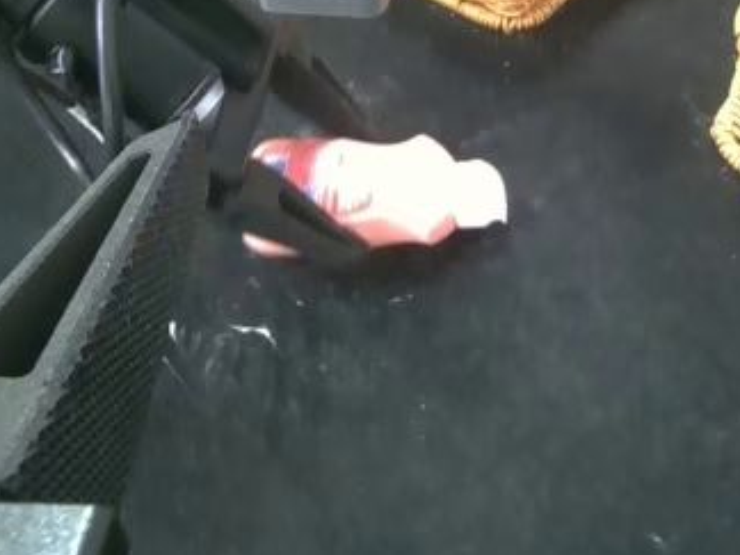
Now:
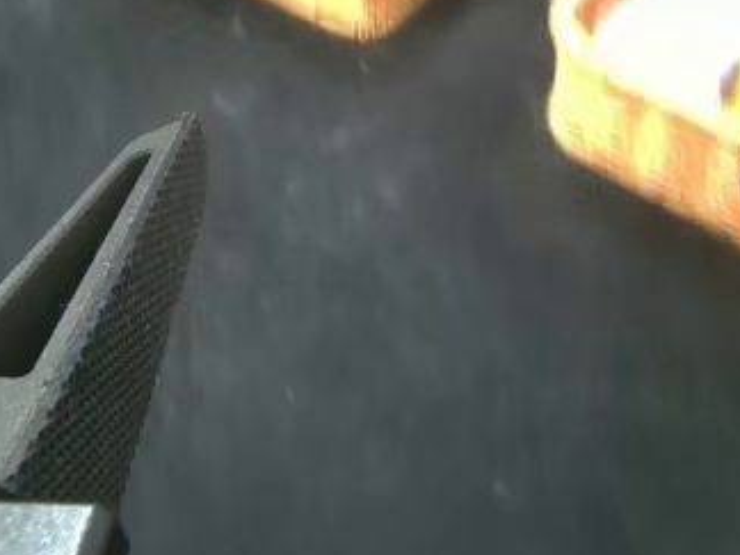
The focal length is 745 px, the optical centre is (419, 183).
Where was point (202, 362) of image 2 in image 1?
[329, 363]
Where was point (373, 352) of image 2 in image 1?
[515, 370]
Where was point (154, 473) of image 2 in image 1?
[276, 477]
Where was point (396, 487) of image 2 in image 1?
[538, 522]
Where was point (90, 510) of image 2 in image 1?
on the gripper
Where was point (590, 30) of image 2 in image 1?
out of view
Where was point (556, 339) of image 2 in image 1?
[722, 374]
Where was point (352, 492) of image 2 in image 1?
[489, 521]
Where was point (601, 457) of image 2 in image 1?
out of view
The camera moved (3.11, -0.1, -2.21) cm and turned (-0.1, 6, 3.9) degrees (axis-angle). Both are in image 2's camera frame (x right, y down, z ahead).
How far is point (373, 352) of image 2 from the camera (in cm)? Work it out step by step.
Same point in image 1: (515, 370)
Lens distortion: small
With the camera's turn undone = (515, 370) rotated by (0.1, -6, -3.9) degrees = (449, 363)
Disparity in x = 449 − 373 = 76 px
Pixels from centre = 449 − 419 = 30 px
Depth = (focal length × move right − pixels from centre × move ahead) / disparity = (745 × 3.11 − 30 × (-2.21)) / 76 = (2316.95 − (-66.3)) / 76 = 2383.25 / 76 = 31.4 cm
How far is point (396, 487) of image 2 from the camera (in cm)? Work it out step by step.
Same point in image 1: (538, 522)
Lens distortion: small
With the camera's turn undone = (538, 522) rotated by (0.1, -6, -3.9) degrees = (481, 510)
Disparity in x = 481 − 396 = 85 px
Pixels from centre = 481 − 419 = 62 px
Depth = (focal length × move right − pixels from centre × move ahead) / disparity = (745 × 3.11 − 62 × (-2.21)) / 85 = (2316.95 − (-137.02)) / 85 = 2453.97 / 85 = 28.9 cm
